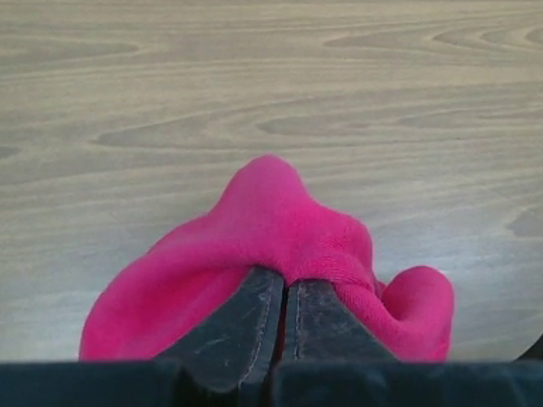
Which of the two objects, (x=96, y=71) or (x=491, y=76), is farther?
(x=491, y=76)

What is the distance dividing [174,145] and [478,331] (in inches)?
10.76

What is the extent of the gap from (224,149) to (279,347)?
1.118 feet

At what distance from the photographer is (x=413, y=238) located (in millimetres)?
426

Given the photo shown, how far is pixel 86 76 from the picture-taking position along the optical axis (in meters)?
0.41

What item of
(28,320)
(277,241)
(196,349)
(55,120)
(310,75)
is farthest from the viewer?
(310,75)

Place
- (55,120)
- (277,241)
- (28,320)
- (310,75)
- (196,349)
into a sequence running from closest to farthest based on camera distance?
(196,349), (277,241), (28,320), (55,120), (310,75)

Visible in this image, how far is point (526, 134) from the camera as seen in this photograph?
459mm

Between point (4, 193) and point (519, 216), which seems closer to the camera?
point (4, 193)

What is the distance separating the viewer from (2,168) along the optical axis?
39.5 cm

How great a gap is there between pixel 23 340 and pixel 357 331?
344mm

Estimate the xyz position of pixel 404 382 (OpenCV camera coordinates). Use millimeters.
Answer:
(8, 11, 33)

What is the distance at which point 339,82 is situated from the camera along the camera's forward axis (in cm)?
44.3

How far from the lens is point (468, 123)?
1.486ft

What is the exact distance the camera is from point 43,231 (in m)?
0.39

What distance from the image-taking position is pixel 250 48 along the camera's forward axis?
43.8 cm

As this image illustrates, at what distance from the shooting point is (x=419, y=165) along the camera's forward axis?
0.44m

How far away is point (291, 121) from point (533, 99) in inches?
8.64

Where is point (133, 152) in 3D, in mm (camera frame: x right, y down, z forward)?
(-100, -37, 409)

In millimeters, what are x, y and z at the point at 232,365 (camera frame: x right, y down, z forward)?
(-5, 22, 74)

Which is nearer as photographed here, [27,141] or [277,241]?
[277,241]

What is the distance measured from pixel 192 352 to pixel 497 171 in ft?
1.38

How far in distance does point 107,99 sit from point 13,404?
1.326 ft
